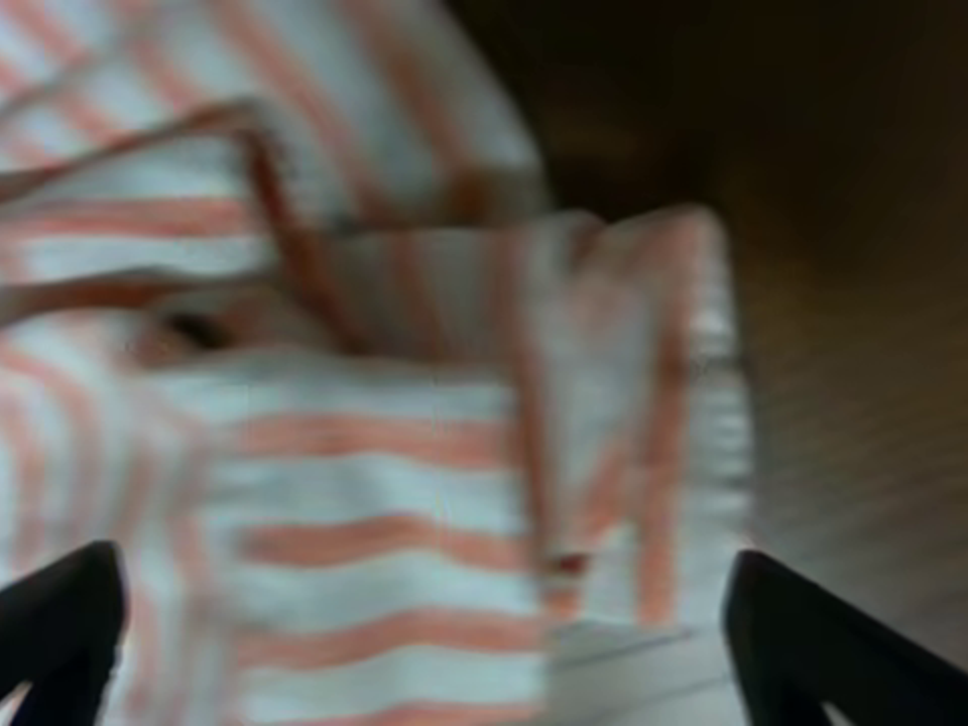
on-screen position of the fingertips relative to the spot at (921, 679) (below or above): above
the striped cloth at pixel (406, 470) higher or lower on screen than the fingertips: higher
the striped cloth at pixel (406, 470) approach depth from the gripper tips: 1.9 inches
